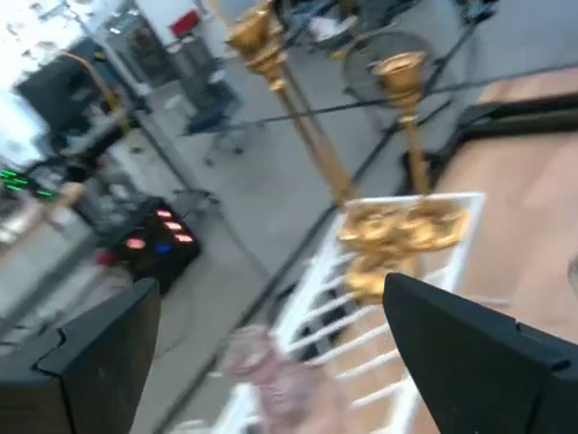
Operator: Quick one: is the gold holders at pixel (393,229) leftward of the tool tip?
Robot: no
Operator: What forward distance along the tool axis separates the fingertips from the gold holders at pixel (393,229)?
Robot: 24.8 centimeters
